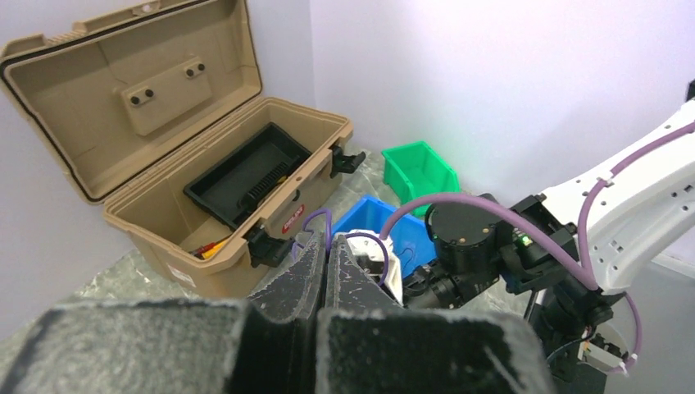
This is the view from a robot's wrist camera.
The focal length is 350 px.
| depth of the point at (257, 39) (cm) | 80 |
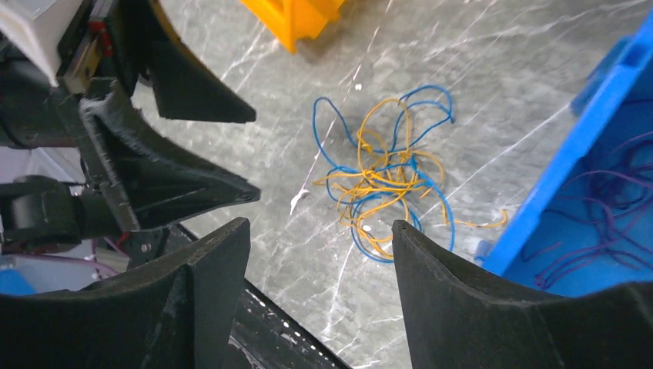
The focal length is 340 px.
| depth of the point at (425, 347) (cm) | 9 |
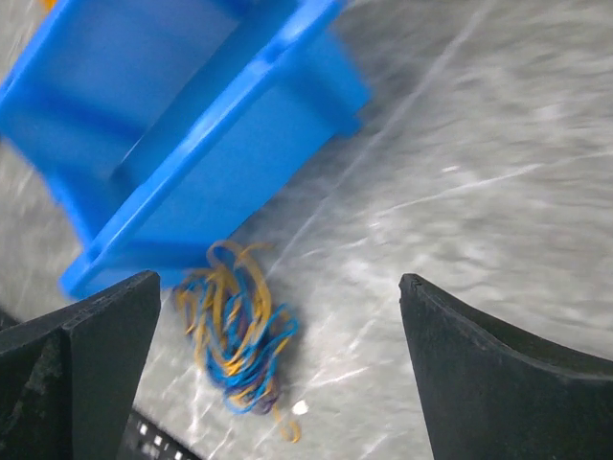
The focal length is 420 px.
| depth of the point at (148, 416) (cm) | 33 |
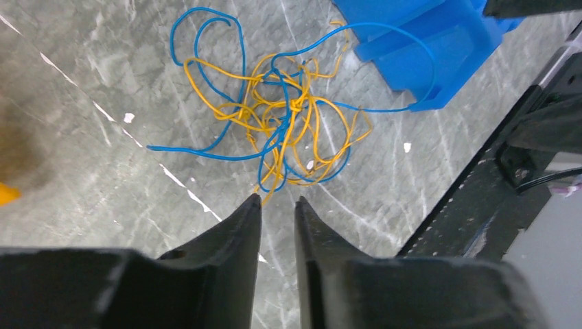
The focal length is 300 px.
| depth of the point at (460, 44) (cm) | 18 |
